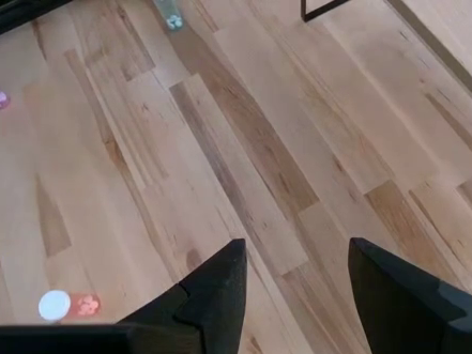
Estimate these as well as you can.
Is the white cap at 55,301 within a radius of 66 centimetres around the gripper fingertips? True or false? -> true
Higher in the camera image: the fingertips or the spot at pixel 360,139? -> the spot at pixel 360,139
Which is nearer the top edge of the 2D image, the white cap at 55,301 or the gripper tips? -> the gripper tips
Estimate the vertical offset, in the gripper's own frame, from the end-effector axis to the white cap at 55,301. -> 14.8 centimetres down
